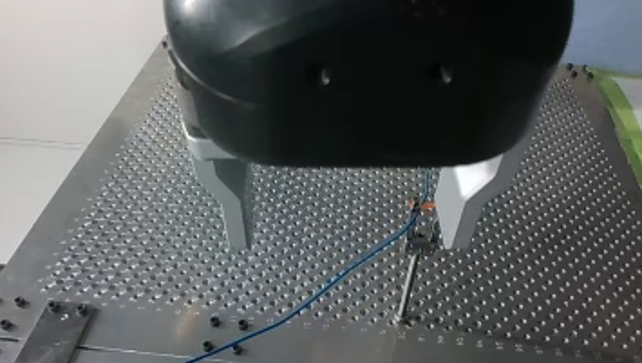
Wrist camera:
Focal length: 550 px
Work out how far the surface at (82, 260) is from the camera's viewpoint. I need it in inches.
24.8 inches
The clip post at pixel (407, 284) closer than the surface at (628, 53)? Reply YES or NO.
YES
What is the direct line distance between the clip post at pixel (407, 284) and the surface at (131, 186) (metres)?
0.401 metres
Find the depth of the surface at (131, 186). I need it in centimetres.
73.7 centimetres
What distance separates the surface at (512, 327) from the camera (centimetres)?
58.6 centimetres
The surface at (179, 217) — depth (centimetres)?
69.5 centimetres
